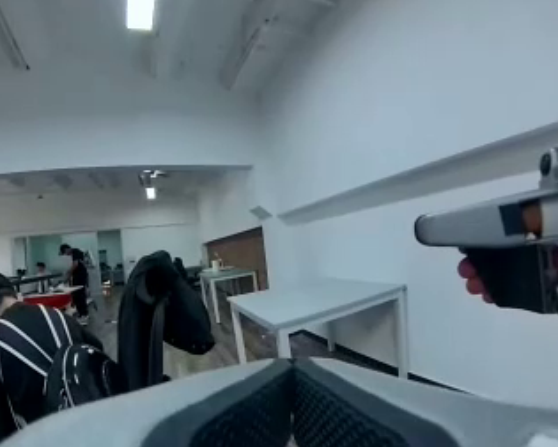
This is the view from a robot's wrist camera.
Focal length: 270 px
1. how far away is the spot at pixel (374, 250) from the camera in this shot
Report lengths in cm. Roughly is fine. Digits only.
195
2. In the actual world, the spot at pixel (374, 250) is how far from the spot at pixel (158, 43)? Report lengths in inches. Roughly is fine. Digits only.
110
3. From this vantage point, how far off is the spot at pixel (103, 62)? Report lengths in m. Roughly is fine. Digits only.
2.50
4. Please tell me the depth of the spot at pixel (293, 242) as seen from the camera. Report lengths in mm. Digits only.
3028
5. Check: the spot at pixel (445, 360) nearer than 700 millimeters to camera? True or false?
false
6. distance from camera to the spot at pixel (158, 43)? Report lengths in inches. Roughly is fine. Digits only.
89
